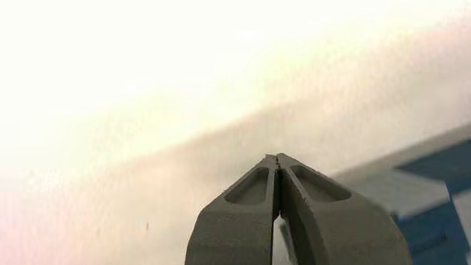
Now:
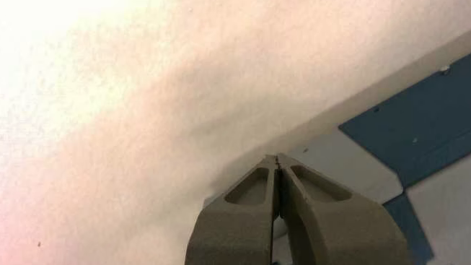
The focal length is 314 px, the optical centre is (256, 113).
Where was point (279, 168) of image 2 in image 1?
on the gripper
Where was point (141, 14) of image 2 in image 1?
[268, 69]
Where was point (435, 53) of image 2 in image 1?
[465, 129]
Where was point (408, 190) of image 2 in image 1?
[454, 199]
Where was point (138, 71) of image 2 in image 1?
[257, 106]
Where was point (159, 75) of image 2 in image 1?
[270, 110]
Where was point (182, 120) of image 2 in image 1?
[280, 145]
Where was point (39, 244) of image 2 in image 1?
[148, 223]
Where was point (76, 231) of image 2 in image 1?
[180, 218]
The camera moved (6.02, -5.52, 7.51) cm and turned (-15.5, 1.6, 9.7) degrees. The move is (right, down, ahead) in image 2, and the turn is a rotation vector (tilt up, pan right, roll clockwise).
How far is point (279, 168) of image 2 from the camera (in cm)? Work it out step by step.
In image 1: it moves with the camera, so can't triangulate
Depth by eye ≈ 12.5 cm
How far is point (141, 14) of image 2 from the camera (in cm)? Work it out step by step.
In image 1: (268, 69)
Lens distortion: small
With the camera's turn undone = (268, 69) rotated by (15.5, -1.6, -9.7) degrees = (244, -24)
Shift in x = 244 - 141 = 103 px
Pixels from centre = 244 - 256 = -12 px
Depth = (focal length · move right - pixels from centre · move ahead) / shift = (314 · 6.02 - (-12) · 7.51) / 103 = (1890.28 - (-90.12)) / 103 = 1980.4 / 103 = 19.2 cm
